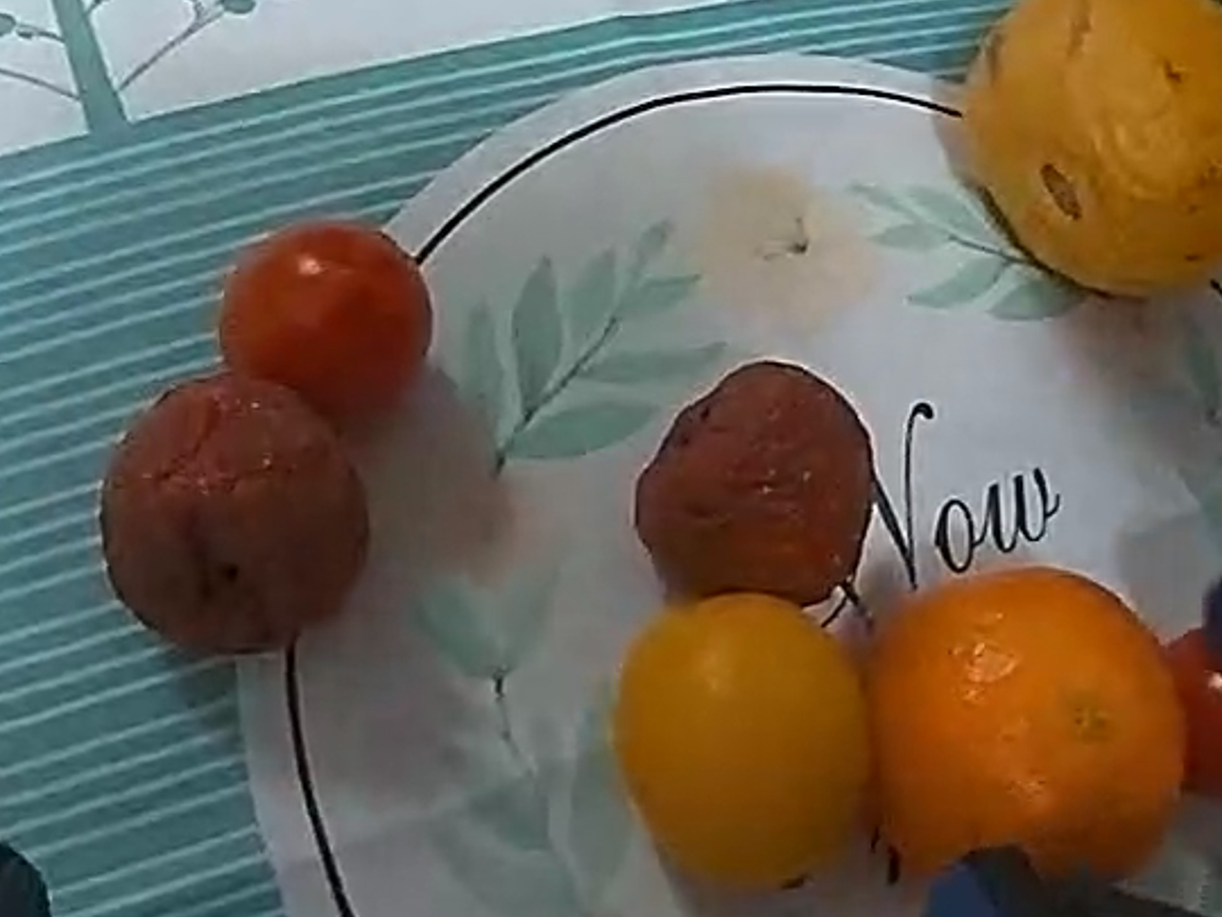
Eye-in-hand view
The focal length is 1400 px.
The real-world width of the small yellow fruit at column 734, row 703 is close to 31 millimeters.
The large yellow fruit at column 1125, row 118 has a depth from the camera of 183 millimeters.
